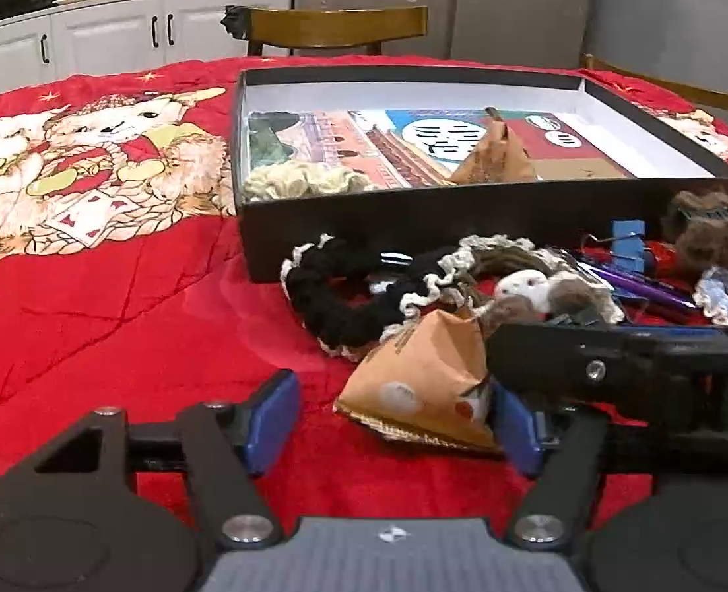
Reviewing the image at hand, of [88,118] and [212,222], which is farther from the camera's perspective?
[88,118]

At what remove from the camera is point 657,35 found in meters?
1.08

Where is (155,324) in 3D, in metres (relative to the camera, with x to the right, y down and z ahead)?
(-0.085, 0.012, 0.189)

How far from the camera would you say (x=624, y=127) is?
1.186 ft

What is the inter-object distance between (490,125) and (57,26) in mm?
1791

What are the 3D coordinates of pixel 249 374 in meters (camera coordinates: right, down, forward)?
(-0.041, 0.028, 0.172)

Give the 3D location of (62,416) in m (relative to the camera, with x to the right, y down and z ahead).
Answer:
(-0.107, 0.044, 0.147)

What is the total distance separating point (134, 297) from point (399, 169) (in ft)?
0.56

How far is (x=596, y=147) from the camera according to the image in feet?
1.13

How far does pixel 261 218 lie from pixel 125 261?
8.1 cm

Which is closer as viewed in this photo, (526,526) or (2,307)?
(526,526)

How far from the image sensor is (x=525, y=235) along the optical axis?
0.737 feet

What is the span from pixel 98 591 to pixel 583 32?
1707 millimetres

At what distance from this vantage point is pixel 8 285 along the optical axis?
7.78 inches

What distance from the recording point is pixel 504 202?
0.21m

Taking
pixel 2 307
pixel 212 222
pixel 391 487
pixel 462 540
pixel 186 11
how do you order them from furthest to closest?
pixel 186 11, pixel 212 222, pixel 2 307, pixel 391 487, pixel 462 540

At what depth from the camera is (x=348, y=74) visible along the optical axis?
359mm

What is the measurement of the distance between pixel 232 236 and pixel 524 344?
16.1 cm

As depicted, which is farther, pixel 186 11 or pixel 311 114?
pixel 186 11

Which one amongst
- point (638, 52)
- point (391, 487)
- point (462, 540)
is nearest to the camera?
point (462, 540)

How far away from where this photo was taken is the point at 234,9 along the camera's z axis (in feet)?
3.07

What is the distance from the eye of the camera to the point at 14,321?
7.11 inches

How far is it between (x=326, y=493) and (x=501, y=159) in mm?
186
